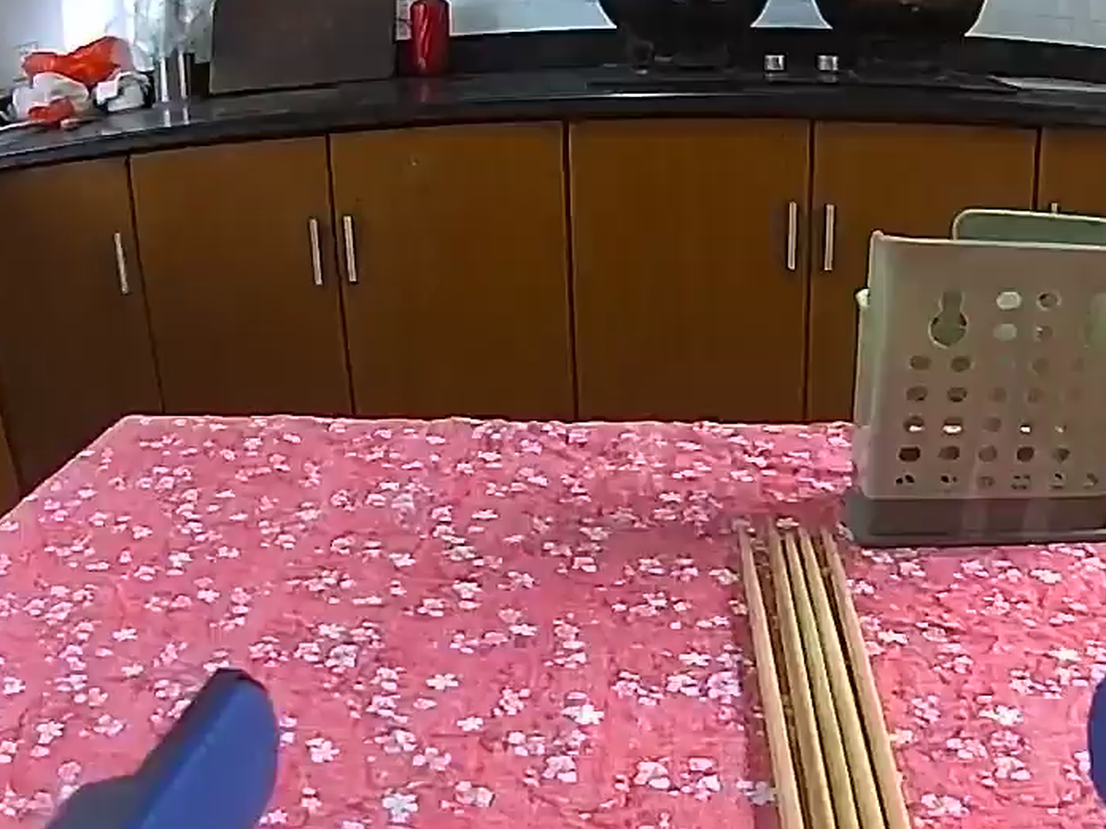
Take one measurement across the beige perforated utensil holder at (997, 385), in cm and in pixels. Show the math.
Actual span ≈ 15.4 cm
Edges: (997, 541), (1019, 211)
Span in the image = √((1019 − 997)² + (541 − 211)²) = 331 px
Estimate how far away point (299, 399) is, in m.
1.559
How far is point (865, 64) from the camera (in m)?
1.613
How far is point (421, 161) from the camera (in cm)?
143.0
